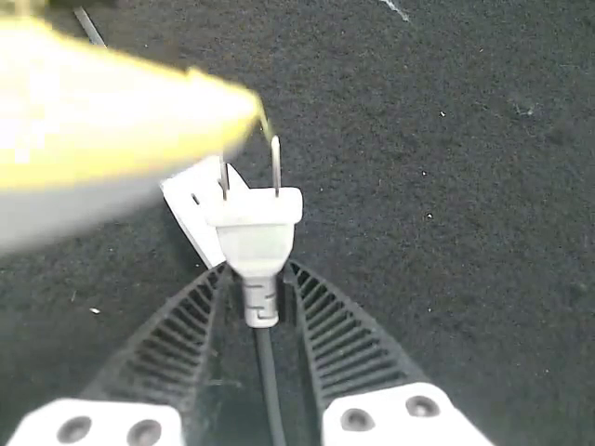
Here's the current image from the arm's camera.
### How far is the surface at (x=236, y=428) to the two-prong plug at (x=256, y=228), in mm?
92 millimetres.

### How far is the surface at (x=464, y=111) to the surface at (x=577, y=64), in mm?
99 millimetres.

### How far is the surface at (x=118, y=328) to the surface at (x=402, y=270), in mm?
124 millimetres.

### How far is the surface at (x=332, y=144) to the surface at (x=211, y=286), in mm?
123 millimetres.

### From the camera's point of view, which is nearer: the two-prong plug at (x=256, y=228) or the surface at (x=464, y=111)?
The two-prong plug at (x=256, y=228).

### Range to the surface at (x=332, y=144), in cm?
21.4 centimetres.

